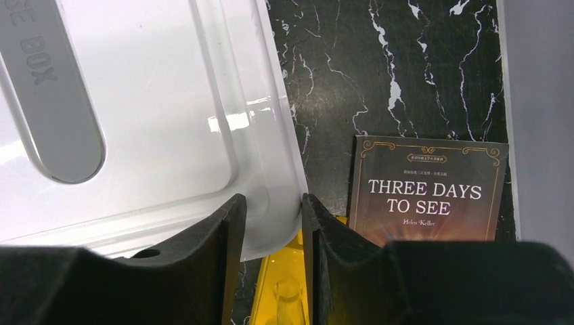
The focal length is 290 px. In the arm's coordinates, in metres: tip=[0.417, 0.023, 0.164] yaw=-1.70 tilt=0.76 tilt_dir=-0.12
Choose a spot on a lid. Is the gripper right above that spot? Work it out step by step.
Lid: pixel (271, 170)
Spot straight below the gripper: (272, 200)
Offset right in the picture ~ 0.000 m
Offset up in the picture ~ 0.016 m
Picture right, in the arm's axes = (cos(yaw), sin(yaw)) = (cos(-1.70), sin(-1.70)) = (-0.129, -0.992)
Picture up, in the arm's axes = (-sin(yaw), cos(yaw)) = (0.992, -0.129)
Move = offset right * picture right + offset up * picture up = 0.000 * (-0.129, -0.992) + 0.016 * (0.992, -0.129) = (0.016, -0.002) m
New position = tip + move = (0.417, 0.023) + (0.016, -0.002) = (0.433, 0.021) m
Length of the move = sqrt(0.016**2 + (-0.002)**2) = 0.016 m
Lined up (within 0.02 m)? 0.016 < 0.02, so yes
